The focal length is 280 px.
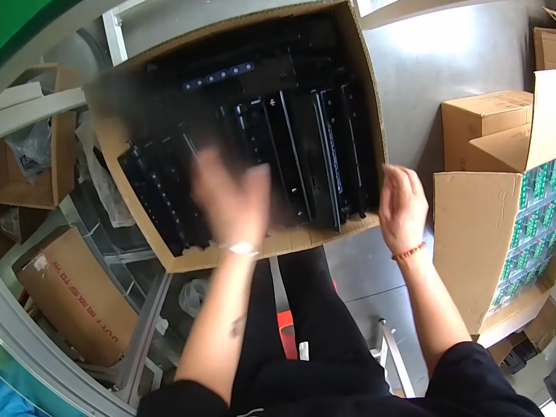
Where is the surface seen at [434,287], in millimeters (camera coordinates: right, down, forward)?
(214, 112, 323)

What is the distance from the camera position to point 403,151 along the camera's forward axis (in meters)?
0.938

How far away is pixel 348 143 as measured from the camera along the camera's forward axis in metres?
0.440

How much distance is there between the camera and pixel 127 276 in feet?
3.543

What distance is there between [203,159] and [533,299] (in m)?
1.455

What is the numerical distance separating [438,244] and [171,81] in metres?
0.782

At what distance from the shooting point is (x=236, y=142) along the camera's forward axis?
19.03 inches

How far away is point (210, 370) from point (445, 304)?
31.9 centimetres

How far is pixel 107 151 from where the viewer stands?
417 mm

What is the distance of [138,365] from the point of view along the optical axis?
0.535 m

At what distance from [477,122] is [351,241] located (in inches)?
28.41

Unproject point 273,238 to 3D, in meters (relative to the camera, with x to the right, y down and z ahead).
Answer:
(-0.009, 0.060, 0.554)

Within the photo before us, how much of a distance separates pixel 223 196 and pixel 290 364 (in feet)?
1.165

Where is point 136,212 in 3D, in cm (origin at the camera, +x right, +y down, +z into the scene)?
(-26.8, 1.0, 47.1)

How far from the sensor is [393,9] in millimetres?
433

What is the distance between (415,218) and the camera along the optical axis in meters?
0.347

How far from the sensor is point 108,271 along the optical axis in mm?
912

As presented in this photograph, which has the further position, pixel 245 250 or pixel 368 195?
pixel 368 195

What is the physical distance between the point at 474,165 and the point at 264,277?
0.739m
